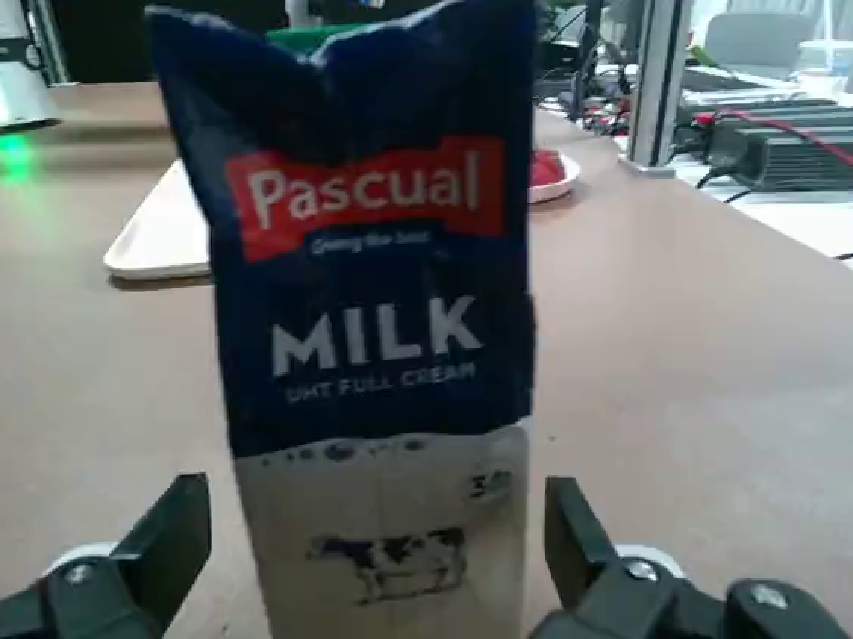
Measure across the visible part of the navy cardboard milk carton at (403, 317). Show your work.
True size: about 6.5 cm
Edge pixels: (217, 329), (531, 310)
Size in the image = sqrt((531 - 217)^2 + (329 - 310)^2) = 315 px
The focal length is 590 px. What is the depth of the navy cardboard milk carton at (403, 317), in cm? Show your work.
Depth = focal length * true size / size in the image = 590 * 6.5 / 315 = 12.2 cm
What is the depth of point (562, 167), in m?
0.66
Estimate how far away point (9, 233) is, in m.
0.56
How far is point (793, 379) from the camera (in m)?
0.33
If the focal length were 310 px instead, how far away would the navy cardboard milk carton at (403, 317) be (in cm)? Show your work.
Depth = focal length * true size / size in the image = 310 * 6.5 / 315 = 6.4 cm
